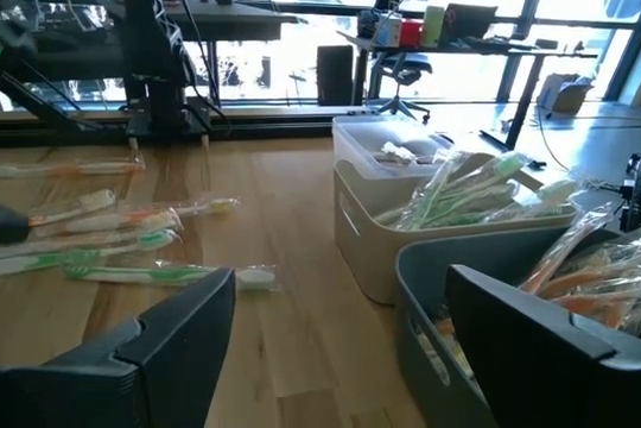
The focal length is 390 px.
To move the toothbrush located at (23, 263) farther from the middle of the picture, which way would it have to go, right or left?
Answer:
Left
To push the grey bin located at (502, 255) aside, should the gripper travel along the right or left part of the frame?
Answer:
Right
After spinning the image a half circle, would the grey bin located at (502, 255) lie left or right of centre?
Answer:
Left
